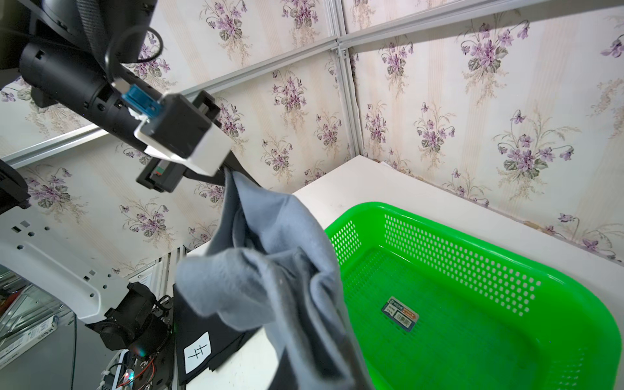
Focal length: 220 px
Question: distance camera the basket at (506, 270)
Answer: 31.1 centimetres

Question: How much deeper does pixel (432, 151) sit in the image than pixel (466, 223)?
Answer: 12.3 centimetres

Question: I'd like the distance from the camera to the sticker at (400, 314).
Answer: 38.2 centimetres

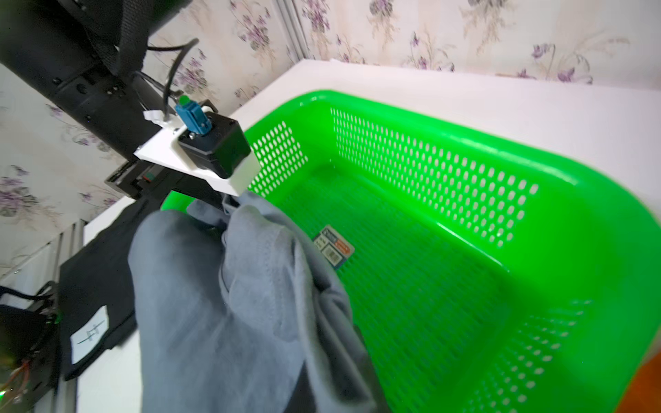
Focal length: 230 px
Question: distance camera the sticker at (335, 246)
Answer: 27.9 centimetres

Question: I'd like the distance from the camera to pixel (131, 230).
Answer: 43.1 centimetres

